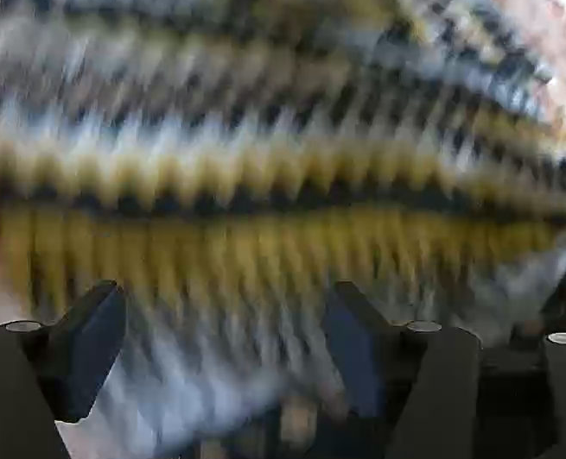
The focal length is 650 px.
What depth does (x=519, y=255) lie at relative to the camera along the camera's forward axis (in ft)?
1.011

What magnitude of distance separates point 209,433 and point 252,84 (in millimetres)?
156

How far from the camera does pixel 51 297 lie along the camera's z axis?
0.627 feet

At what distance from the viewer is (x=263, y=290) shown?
0.754ft

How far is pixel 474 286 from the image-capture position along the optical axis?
27.9 centimetres

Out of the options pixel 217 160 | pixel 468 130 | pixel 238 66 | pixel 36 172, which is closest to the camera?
pixel 36 172

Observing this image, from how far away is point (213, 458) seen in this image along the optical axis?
7.18 inches

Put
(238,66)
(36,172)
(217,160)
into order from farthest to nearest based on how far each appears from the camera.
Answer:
1. (238,66)
2. (217,160)
3. (36,172)

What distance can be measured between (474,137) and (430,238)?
0.300 ft

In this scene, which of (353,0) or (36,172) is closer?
(36,172)

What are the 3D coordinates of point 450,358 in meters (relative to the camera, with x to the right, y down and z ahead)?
(0.025, 0.019, 0.093)

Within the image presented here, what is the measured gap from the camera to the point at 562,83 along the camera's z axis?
53.6cm

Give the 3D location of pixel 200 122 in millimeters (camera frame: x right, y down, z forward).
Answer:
(-33, -43, 258)

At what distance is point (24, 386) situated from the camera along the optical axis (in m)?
0.084

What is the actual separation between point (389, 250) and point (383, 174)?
39 millimetres

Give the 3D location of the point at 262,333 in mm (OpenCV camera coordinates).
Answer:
(-7, 36, 219)

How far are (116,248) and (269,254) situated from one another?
0.058m

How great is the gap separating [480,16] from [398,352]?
1.364 ft

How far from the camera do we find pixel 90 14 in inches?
10.40

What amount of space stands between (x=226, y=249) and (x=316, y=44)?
0.469ft

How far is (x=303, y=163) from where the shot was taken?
269mm

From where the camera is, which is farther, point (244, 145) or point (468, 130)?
point (468, 130)
